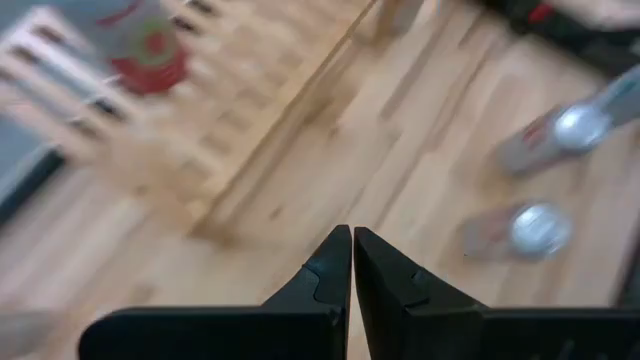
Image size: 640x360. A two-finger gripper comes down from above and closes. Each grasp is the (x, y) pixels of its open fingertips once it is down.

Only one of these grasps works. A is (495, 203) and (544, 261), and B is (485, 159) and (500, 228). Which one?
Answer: A

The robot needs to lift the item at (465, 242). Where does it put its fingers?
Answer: [[508, 197], [529, 269]]

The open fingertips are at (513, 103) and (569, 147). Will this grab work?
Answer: No

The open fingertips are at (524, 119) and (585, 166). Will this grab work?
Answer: Yes

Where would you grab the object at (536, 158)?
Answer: [[539, 107], [579, 166]]

